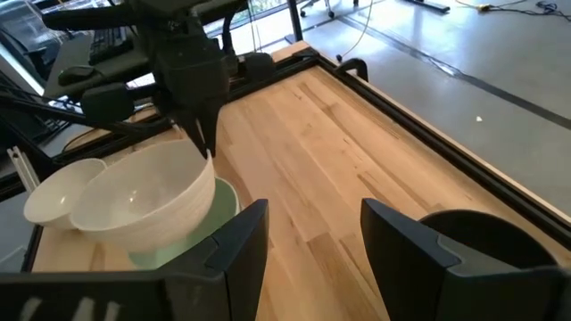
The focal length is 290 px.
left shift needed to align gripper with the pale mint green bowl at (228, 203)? yes
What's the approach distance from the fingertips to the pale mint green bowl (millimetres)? 268
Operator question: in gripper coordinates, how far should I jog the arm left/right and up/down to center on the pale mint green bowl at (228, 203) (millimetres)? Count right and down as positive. [-99, 145]
